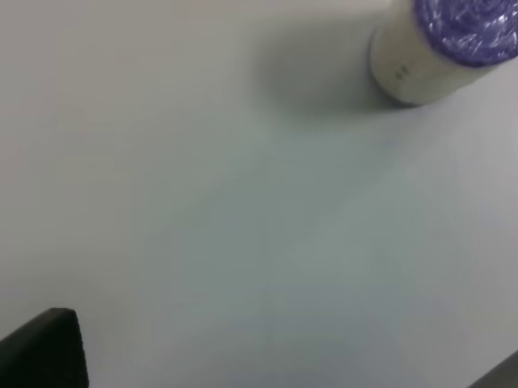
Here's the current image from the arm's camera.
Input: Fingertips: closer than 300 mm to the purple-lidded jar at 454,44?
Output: Yes.
